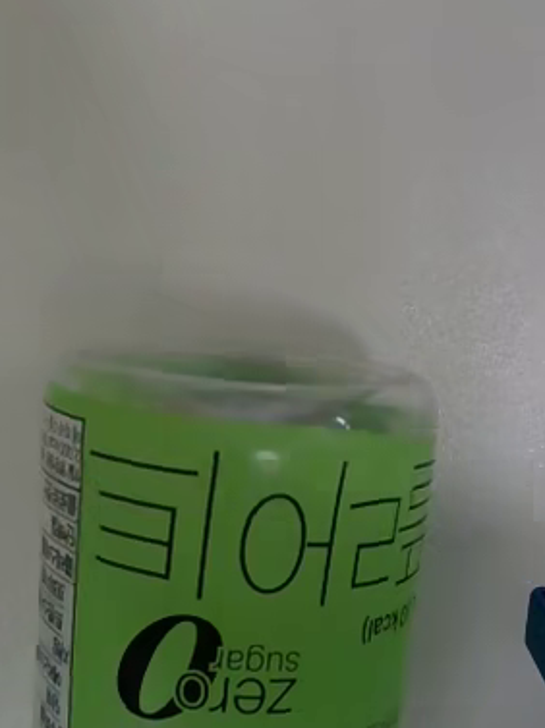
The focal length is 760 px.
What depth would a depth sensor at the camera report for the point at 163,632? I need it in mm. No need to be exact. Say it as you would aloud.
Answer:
One hundred millimetres.
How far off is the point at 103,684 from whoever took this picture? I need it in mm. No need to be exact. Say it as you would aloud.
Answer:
One hundred three millimetres.
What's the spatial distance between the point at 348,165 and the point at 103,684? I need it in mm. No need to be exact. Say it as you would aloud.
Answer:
One hundred four millimetres.
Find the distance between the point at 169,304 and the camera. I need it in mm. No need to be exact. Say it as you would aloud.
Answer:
One hundred fifty-seven millimetres.
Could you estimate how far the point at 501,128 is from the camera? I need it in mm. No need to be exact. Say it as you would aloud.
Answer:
One hundred forty-eight millimetres.
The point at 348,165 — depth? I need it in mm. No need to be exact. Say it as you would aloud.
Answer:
One hundred fifty-two millimetres.
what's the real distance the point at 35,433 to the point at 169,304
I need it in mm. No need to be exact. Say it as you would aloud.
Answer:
Forty-one millimetres.
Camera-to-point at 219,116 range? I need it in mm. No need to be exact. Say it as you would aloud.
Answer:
One hundred fifty-three millimetres.
